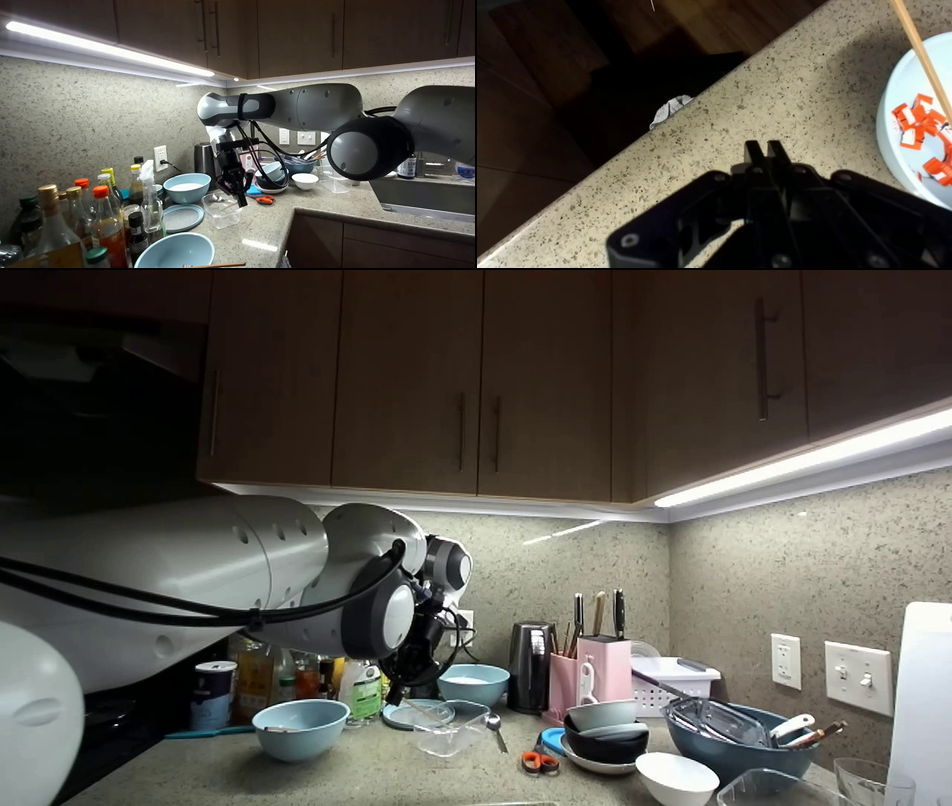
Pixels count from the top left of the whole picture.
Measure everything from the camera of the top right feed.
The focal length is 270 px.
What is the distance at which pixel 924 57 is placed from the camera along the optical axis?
0.248 meters

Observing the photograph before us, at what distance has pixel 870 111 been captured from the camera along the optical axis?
323 mm

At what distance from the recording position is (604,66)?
1255 mm

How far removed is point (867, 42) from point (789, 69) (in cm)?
10.7

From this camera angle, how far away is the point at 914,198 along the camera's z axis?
10.6cm

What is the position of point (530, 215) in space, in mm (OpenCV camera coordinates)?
(-326, 142, 478)

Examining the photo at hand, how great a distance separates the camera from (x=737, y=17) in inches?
51.35

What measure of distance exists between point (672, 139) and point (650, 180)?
0.167 feet

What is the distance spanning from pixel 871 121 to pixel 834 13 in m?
0.151

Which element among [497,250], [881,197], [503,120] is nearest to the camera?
[881,197]

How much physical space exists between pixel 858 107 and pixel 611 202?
0.304 meters

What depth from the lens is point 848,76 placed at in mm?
334

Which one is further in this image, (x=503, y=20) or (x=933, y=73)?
(x=503, y=20)

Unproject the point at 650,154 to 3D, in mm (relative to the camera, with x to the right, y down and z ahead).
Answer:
(-75, 22, 308)

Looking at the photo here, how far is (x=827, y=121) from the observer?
1.049 feet

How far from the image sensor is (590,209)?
0.292 m

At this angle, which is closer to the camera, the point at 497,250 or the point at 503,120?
the point at 497,250
